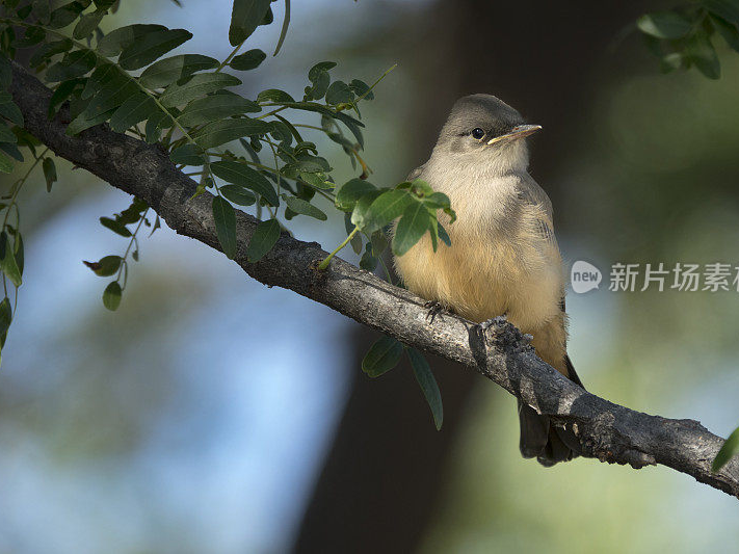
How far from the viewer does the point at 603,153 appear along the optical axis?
13.3 metres

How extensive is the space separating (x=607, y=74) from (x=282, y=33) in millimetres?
8285

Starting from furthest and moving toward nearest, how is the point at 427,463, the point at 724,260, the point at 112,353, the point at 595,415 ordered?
the point at 112,353
the point at 724,260
the point at 427,463
the point at 595,415

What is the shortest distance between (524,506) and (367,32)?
458cm

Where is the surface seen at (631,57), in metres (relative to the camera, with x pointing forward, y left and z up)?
(13.40, -2.11, 1.77)

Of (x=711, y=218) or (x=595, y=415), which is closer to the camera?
(x=595, y=415)

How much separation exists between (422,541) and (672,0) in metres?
4.81

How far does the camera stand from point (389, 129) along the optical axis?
14640 mm

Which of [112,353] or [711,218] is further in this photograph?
[112,353]

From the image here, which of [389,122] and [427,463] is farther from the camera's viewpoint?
[389,122]

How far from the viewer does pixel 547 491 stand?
15.5m

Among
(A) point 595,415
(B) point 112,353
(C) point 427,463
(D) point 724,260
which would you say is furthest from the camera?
(B) point 112,353

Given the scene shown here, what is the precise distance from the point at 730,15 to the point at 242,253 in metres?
1.84

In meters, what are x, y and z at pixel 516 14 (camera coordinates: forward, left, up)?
(11.81, -1.04, 1.87)

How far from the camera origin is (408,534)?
37.1 ft

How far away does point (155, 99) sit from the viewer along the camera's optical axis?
17.3 ft

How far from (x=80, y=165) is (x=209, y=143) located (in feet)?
2.47

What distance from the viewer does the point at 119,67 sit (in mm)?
5270

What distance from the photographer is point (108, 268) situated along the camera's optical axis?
6.83 m

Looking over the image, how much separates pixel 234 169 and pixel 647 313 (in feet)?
32.9

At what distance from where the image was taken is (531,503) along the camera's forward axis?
15408 mm

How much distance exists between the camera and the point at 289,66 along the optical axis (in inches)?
603

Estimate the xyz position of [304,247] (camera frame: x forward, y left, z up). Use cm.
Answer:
(551, 22, 10)
